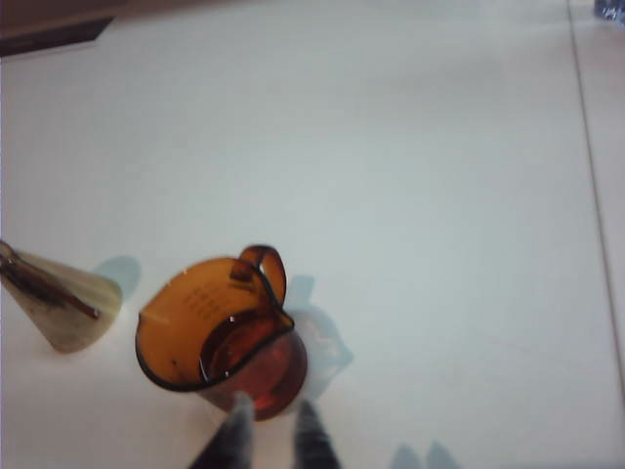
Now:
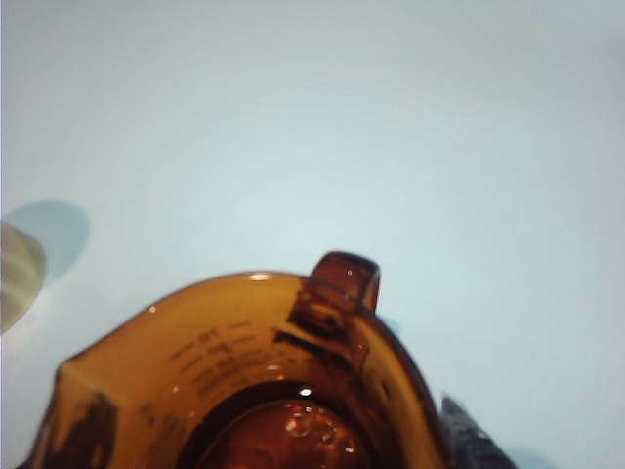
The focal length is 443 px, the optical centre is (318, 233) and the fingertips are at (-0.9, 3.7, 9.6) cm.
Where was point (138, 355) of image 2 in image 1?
[170, 302]
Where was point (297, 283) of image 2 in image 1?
[231, 259]
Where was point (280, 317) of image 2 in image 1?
[227, 276]
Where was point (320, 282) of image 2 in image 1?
[241, 259]
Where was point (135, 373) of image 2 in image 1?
[170, 310]
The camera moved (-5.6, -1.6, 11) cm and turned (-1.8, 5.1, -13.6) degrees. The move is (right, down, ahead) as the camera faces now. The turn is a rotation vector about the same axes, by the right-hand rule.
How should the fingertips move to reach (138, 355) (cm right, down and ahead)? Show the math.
In image 1: (170, 302)
Lens distortion: small
Corrected for the turn = (170, 302) rotated by (1.8, -5.1, 13.6) degrees = (115, 248)
Shift in y = 248 - 355 = -107 px
Pixels from centre = 248 - 233 = 15 px
Depth = (focal length · move down - pixels from centre · move ahead) / shift = (443 · (-1.6) - 15 · 11) / (-107) = (-708.8 - 165) / (-107) = -873.8 / (-107) = 8.2 cm
Right of the camera = (x - centre x) · depth / focal length = (138 - 318) · 8.2 / 443 = -3.3 cm
Down from the camera = (y - centre y) · depth / focal length = (355 - 233) · 8.2 / 443 = 2.3 cm
From the fingertips = (right, down, depth) - fingertips = (-3.3, 2.3, 8.2) - (-0.9, 3.7, 9.6) = (-2.4, -1.4, -1.4) cm
Would the fingertips close on that exact spot? no
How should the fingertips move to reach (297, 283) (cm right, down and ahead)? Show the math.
In image 1: (231, 259)
Lens distortion: small
Corrected for the turn = (231, 259) rotated by (1.8, -5.1, 13.6) degrees = (188, 219)
Shift in x = 188 - 297 = -109 px
Pixels from centre = 188 - 318 = -130 px
Depth = (focal length · move right - pixels from centre · move ahead) / shift = (443 · (-5.6) - (-130) · 11) / (-109) = (-2480.8 - (-1430)) / (-109) = -1050.8 / (-109) = 9.6 cm
Right of the camera = (x - centre x) · depth / focal length = (297 - 318) · 9.6 / 443 = -0.5 cm
Down from the camera = (y - centre y) · depth / focal length = (283 - 233) · 9.6 / 443 = 1.1 cm
From the fingertips = (right, down, depth) - fingertips = (-0.5, 1.1, 9.6) - (-0.9, 3.7, 9.6) = (0.4, -2.6, 0.0) cm
Would the fingertips close on that exact spot? no
